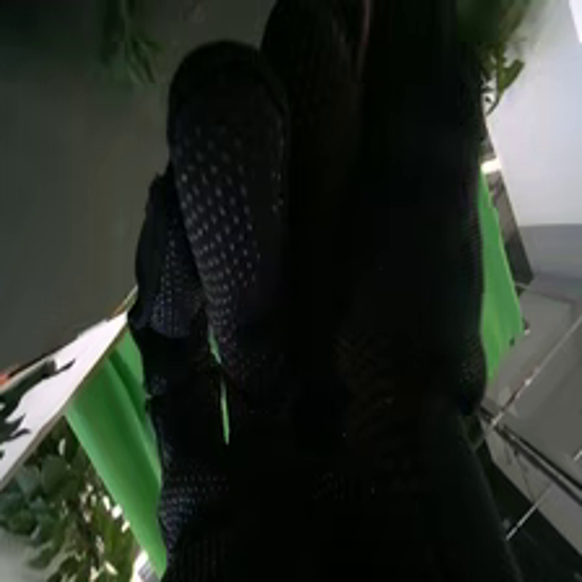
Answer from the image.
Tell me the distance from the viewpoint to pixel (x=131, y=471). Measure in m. 1.297 m
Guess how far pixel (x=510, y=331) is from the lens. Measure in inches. 54.2 in
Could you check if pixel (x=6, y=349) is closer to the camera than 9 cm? No
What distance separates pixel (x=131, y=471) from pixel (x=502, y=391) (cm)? 316.8 cm
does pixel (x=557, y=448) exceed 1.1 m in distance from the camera Yes
